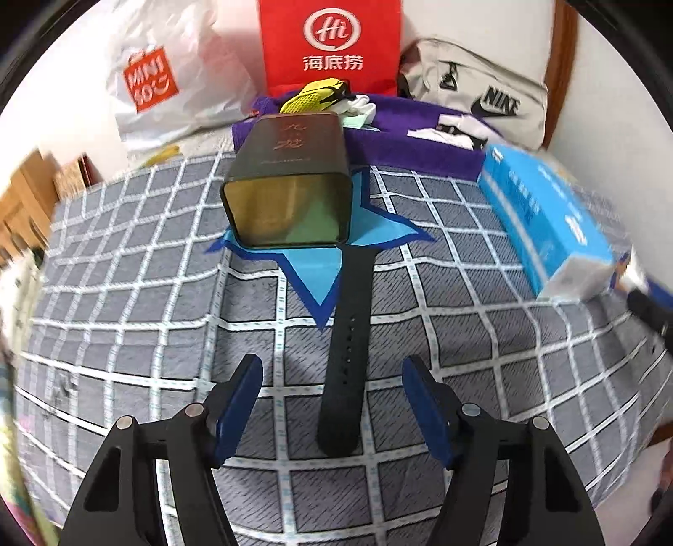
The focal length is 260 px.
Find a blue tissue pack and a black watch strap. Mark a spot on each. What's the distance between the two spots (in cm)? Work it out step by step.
Blue tissue pack: pixel (547, 243), depth ≈ 13.8 cm
Black watch strap: pixel (349, 345), depth ≈ 13.8 cm
Gap across the image ≈ 16.2 cm
Depth gap = 13.8 - 13.8 = 0.0 cm
Total distance = √(gap across the image² + depth gap²) = √(16.2² + 0.0²) = 16.2 cm
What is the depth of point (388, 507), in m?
0.091
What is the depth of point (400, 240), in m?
0.184
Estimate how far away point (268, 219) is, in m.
0.160
